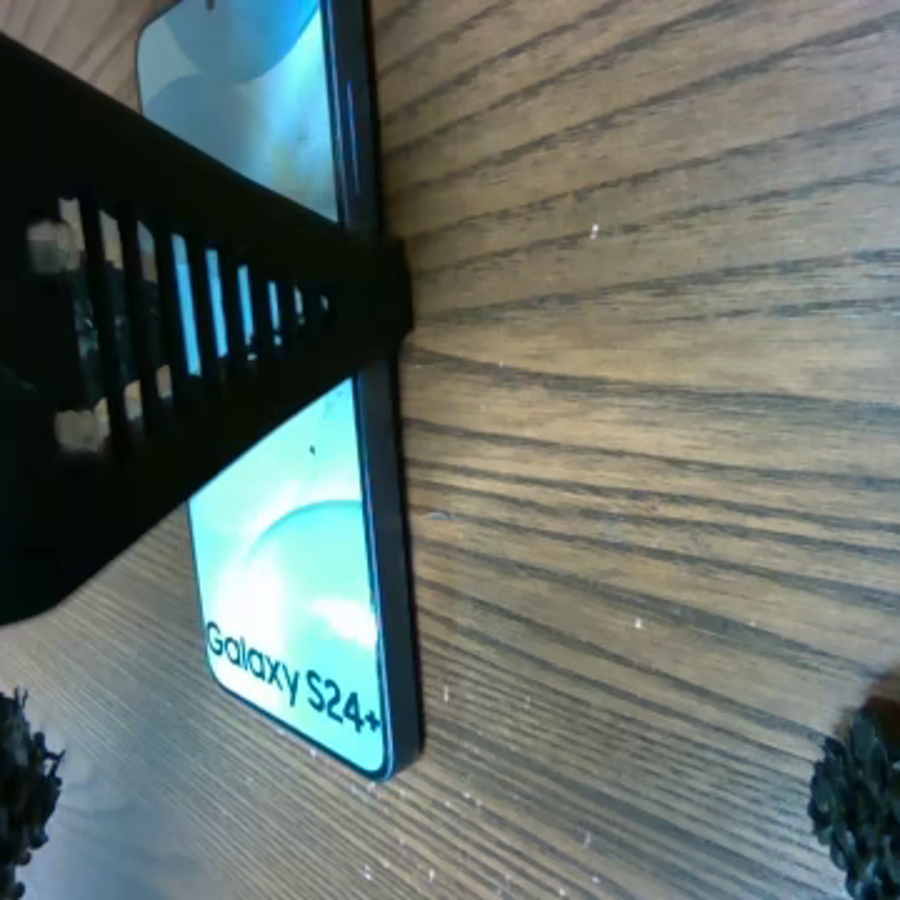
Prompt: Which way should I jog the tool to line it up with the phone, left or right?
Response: left

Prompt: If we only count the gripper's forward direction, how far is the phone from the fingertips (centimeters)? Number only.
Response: 9.9

